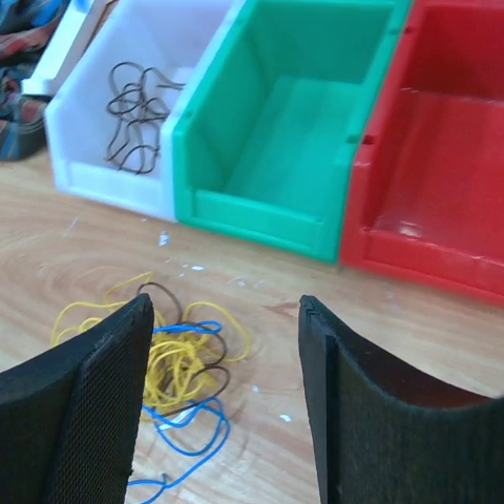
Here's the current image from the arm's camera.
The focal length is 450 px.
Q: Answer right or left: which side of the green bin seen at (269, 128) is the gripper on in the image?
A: Left
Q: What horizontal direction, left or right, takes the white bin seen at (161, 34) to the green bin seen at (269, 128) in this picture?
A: Right
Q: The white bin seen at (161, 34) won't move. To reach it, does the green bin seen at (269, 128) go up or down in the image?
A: Up
